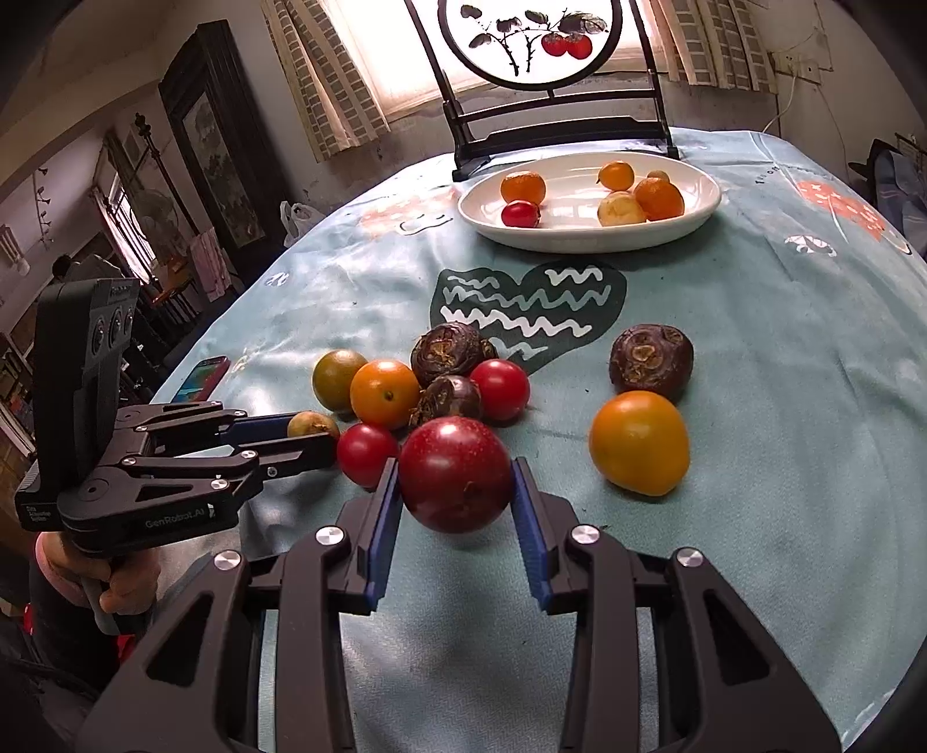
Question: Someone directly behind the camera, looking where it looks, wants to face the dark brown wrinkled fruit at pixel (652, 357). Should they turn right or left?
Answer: Right.

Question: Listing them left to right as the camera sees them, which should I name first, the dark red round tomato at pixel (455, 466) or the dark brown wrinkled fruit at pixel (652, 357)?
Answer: The dark red round tomato.

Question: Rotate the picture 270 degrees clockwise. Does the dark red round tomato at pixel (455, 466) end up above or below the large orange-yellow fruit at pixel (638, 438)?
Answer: Below.

